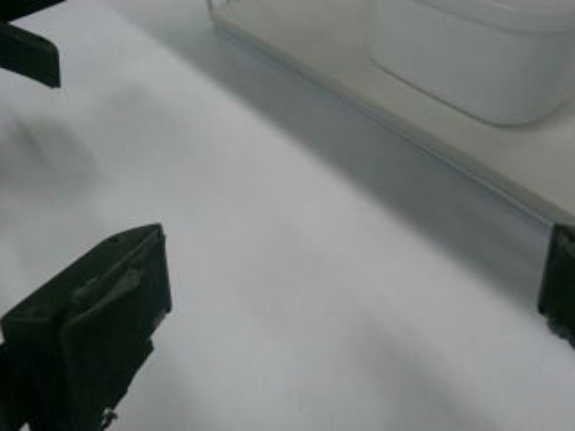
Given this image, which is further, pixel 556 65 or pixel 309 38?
pixel 309 38

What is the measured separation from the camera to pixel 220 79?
0.942ft

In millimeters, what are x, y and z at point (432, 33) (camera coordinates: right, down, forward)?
(72, -91, 188)

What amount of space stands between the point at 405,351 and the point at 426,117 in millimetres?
124

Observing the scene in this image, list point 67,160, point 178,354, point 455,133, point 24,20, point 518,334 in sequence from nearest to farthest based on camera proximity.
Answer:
point 518,334
point 178,354
point 455,133
point 67,160
point 24,20

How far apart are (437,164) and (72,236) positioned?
0.660ft

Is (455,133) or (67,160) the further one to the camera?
(67,160)

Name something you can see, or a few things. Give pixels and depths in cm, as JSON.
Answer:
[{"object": "tub", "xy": [487, 54], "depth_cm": 17.0}]

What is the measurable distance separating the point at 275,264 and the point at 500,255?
104 millimetres

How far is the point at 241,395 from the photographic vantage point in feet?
0.512

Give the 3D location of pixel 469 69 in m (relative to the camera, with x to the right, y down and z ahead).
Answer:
(0.089, -0.071, 0.183)

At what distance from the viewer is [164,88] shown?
29.0cm

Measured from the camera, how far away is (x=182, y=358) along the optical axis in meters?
0.169

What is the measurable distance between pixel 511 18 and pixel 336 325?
146 millimetres

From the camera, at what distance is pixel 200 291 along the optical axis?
0.611 feet

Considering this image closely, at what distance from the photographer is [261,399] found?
15.4 centimetres

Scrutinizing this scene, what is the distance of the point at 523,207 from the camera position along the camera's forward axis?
6.97 inches

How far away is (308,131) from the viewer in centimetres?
24.0
